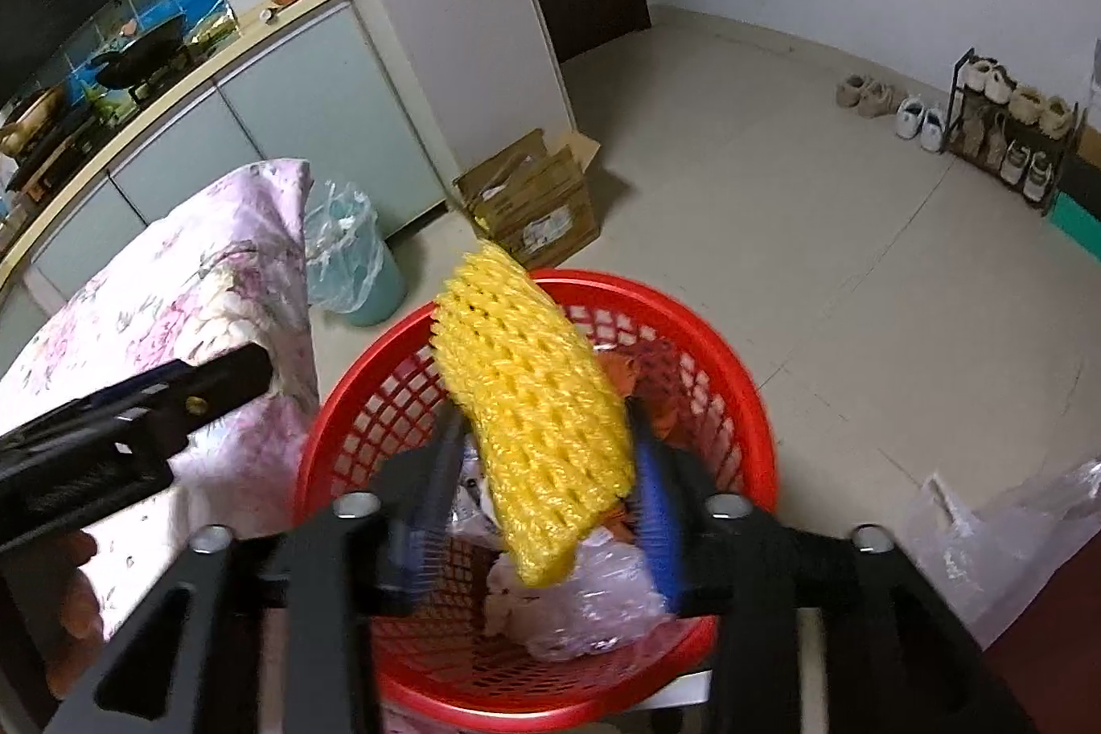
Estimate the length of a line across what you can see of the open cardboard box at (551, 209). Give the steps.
Real size ≈ 29.8 cm
Edge pixels: (511, 144), (577, 249)
Apparent size = √((577 - 511)² + (249 - 144)²) = 124 px
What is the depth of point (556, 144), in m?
1.149
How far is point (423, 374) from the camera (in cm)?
25.8
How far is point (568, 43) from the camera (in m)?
2.003
